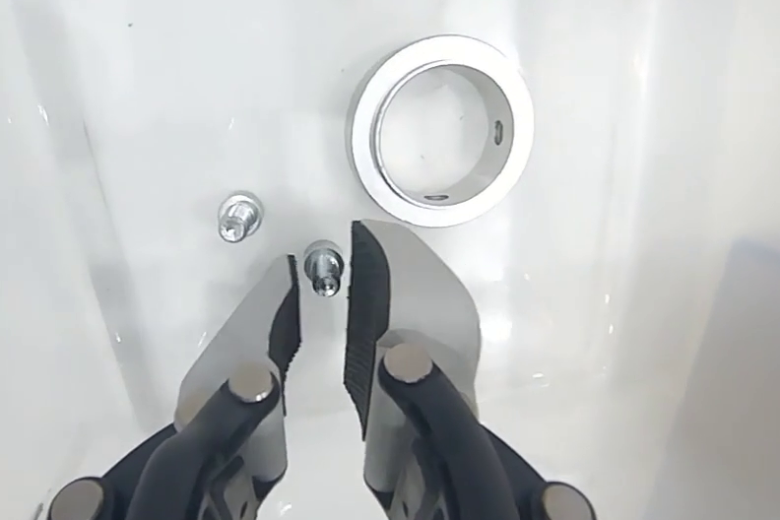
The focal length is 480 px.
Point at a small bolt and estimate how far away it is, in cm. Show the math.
Position in the image: (322, 273)
Opposite edges: (318, 296), (327, 241)
Size in the image = sqrt((327 - 318)^2 + (296 - 241)^2) = 56 px
Real size: about 1.7 cm
Distance = focal length * real size / size in the image = 480 * 1.7 / 56 = 14.6 cm
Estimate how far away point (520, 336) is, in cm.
17.3
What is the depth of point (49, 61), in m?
0.12
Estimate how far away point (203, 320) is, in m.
0.16
